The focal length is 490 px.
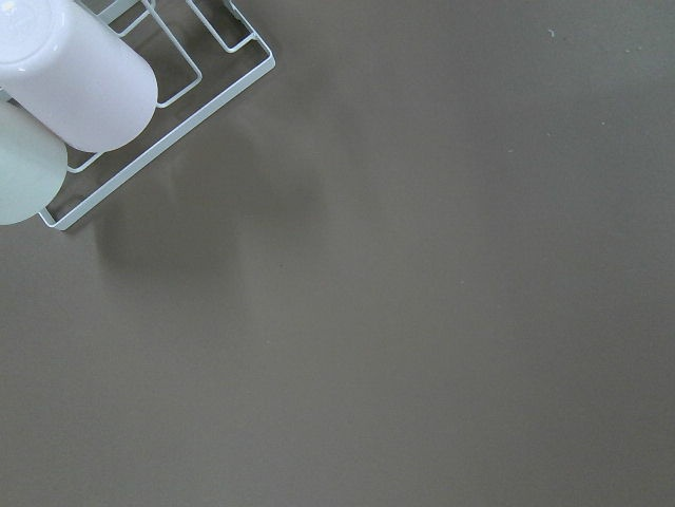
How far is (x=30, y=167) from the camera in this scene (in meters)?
0.29

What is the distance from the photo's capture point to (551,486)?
1.137 feet

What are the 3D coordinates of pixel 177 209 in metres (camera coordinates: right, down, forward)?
(-0.130, -0.038, 0.398)

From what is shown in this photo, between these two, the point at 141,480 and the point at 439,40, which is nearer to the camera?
the point at 141,480

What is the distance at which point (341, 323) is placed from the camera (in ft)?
1.23

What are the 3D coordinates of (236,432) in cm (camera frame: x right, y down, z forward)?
(-7.6, 13.2, 36.9)

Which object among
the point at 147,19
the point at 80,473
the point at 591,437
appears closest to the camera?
the point at 591,437

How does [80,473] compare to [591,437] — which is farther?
[80,473]

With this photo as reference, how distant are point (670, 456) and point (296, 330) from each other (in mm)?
281

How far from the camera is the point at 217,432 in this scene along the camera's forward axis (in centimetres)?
37.0

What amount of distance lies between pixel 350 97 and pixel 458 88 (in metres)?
0.09

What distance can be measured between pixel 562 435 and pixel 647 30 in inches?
12.71

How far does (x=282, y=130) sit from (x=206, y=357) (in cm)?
19.1

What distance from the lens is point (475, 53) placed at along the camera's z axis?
0.40 meters

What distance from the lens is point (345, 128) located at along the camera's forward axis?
39.7 cm

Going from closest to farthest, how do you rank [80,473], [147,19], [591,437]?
[591,437]
[80,473]
[147,19]

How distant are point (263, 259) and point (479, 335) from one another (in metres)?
0.17

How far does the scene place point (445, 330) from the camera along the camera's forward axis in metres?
0.37

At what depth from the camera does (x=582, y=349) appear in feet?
1.18

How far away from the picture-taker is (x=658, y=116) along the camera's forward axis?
0.38 metres

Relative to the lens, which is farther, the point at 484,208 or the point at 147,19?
the point at 147,19

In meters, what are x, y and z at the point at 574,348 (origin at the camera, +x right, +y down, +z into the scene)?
(0.173, 0.067, 0.359)

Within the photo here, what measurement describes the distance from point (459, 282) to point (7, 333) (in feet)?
1.19
